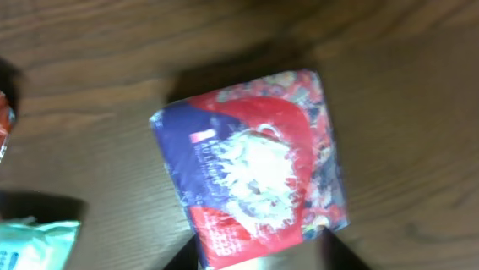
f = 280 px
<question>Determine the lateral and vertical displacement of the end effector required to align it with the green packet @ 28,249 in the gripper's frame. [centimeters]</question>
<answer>Left: 17.8 cm, down: 8.8 cm.</answer>
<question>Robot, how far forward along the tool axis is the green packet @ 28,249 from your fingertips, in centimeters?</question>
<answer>Roughly 8.9 cm.</answer>
